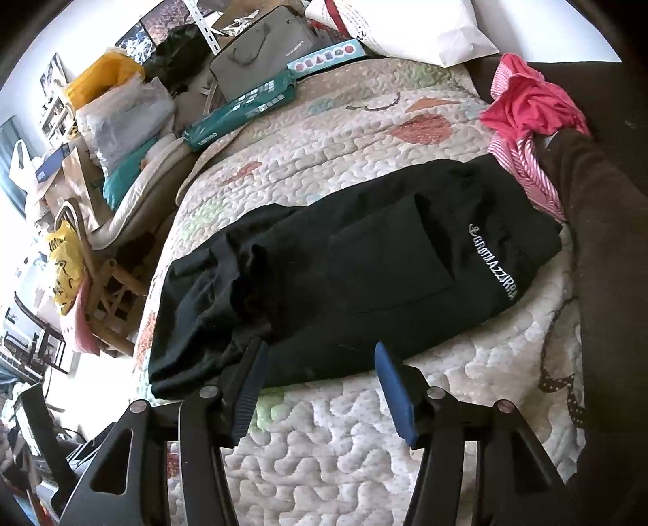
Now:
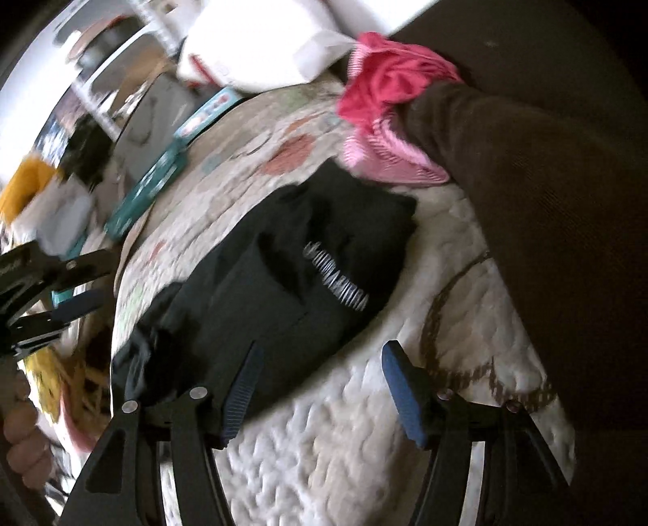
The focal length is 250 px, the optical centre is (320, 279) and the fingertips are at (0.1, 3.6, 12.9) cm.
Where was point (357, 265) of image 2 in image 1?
[520, 261]
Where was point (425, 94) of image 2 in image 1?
[558, 136]
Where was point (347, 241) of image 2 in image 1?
[507, 237]
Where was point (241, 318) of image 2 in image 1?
[375, 267]
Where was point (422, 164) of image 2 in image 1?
[553, 197]
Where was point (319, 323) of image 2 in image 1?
[469, 298]
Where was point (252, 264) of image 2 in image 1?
[405, 220]
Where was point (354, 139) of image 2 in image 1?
[499, 146]
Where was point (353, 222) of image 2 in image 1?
[515, 223]
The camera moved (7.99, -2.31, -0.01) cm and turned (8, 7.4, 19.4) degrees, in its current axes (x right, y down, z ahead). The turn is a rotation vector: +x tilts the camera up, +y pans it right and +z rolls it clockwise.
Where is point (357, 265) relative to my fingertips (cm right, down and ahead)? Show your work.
In image 1: (520, 261)
Lens distortion: too large to triangulate
Depth by eye ~ 14.4 cm
Right of the camera = (x - centre x) * depth / focal length = (357 - 320) * 14.4 / 250 = 2.1 cm
Down from the camera = (y - centre y) * depth / focal length = (265 - 279) * 14.4 / 250 = -0.8 cm
From the fingertips = (right, down, depth) - fingertips = (2.1, -0.8, 14.4) - (0.1, 3.6, 12.9) = (2.0, -4.4, 1.5) cm
Between the fingers? no
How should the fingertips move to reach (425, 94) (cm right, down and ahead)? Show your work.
In image 1: (558, 136)
Lens distortion: too large to triangulate
Depth by eye ~ 16.8 cm
Right of the camera ~ 9.7 cm
Down from the camera ~ -17.2 cm
From the fingertips = (right, down, depth) - fingertips = (9.7, -17.2, 16.8) - (0.1, 3.6, 12.9) = (9.6, -20.8, 3.9) cm
Between the fingers? no
